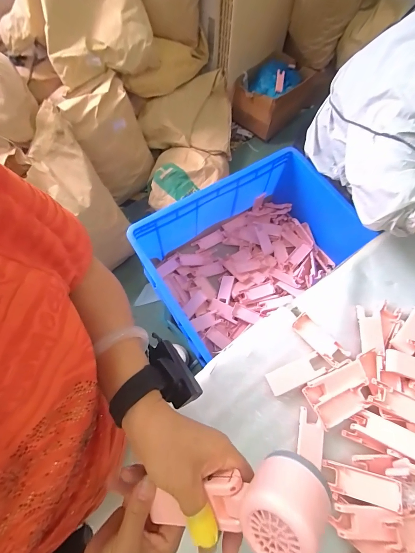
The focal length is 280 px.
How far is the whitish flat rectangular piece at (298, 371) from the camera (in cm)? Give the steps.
Edge pixels: (269, 387), (324, 360)
Real size ≈ 10.6 cm
Size in pixels = √((324 - 269)² + (387 - 360)²) = 61 px
Depth = focal length · real size / size in pixels = 280 · 10.6 / 61 = 48.7 cm
